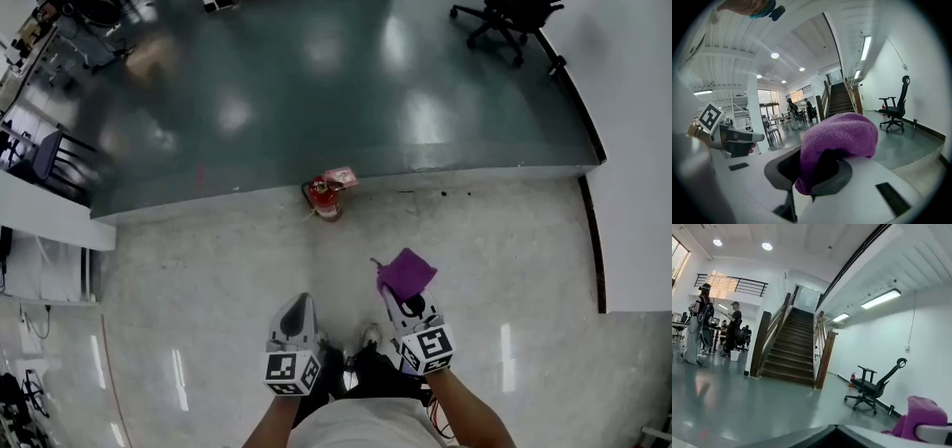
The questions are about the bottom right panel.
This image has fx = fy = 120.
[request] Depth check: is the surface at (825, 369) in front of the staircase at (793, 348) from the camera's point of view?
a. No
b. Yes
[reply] b.
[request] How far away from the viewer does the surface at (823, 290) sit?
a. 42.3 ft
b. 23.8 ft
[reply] b.
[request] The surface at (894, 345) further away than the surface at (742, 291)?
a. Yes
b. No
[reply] b.
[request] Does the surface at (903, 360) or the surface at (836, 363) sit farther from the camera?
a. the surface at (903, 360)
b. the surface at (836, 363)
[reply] b.
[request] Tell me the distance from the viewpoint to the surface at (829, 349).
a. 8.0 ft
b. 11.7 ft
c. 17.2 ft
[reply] a.
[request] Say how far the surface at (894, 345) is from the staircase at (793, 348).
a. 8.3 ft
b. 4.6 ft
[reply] a.
